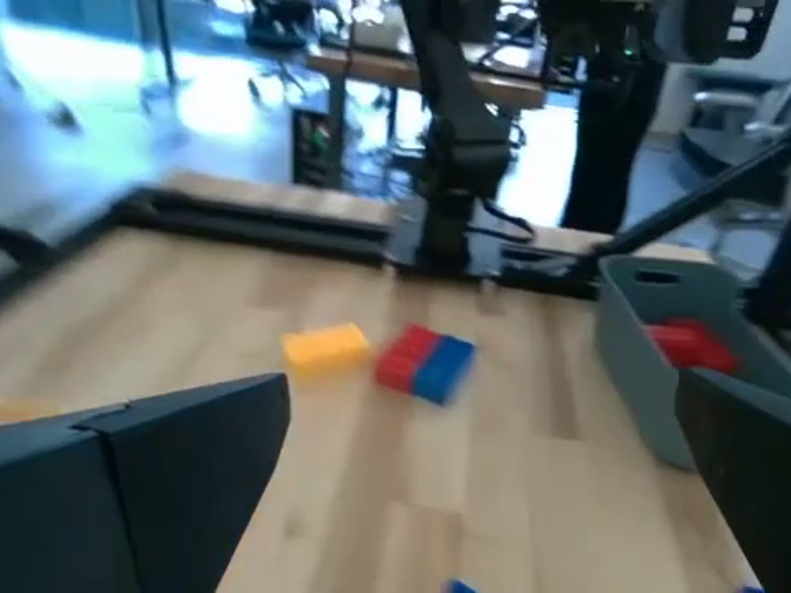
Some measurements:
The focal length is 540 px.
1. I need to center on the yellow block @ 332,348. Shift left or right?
Left
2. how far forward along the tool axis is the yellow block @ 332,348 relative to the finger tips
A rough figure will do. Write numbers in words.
Twenty-nine centimetres
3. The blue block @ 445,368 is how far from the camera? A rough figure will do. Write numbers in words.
Forty-three centimetres
